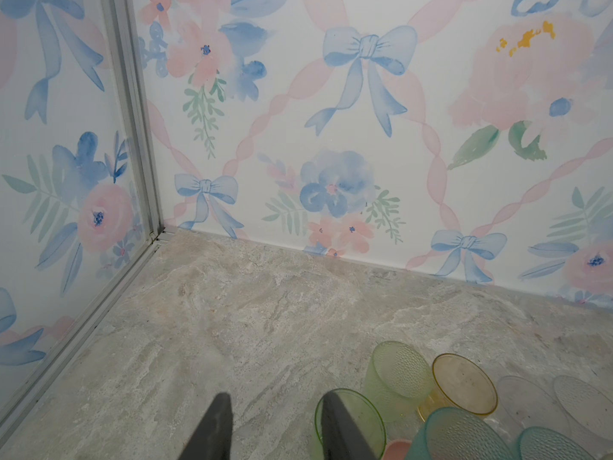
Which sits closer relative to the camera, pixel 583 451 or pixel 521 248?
pixel 583 451

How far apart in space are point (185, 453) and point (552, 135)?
67.5 centimetres

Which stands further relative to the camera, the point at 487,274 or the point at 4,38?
the point at 487,274

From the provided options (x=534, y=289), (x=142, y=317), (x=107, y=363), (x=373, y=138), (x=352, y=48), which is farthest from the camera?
(x=534, y=289)

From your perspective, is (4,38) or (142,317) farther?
(142,317)

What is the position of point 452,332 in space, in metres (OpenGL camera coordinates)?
(0.256, -0.172, -0.534)

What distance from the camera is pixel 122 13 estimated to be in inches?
17.75

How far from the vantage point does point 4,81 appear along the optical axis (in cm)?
30.2

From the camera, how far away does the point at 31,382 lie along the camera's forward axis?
14.60 inches

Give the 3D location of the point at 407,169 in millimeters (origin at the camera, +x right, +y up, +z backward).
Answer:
(188, 106, -579)

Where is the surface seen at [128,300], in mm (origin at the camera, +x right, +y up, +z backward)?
(-305, -112, -460)

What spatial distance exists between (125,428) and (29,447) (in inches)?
3.84

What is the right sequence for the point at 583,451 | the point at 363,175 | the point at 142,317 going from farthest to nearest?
the point at 363,175 > the point at 142,317 > the point at 583,451

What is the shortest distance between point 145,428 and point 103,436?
4.6 cm

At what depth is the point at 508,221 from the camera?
61.9 cm

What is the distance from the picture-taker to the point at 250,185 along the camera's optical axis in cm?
61.2

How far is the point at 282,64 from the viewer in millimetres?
500

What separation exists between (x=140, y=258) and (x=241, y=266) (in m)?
0.230

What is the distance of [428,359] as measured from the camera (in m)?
0.479

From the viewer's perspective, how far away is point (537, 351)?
0.536 m

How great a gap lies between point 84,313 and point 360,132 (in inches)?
23.06

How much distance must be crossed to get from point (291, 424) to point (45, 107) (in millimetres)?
506

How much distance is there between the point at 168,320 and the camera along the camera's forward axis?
0.445m
